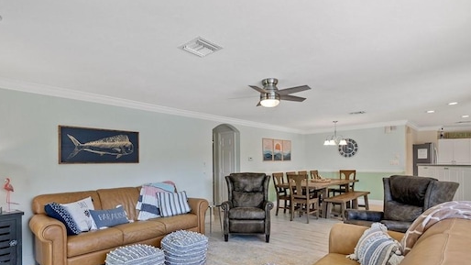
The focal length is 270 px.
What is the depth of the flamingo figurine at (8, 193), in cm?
313.9
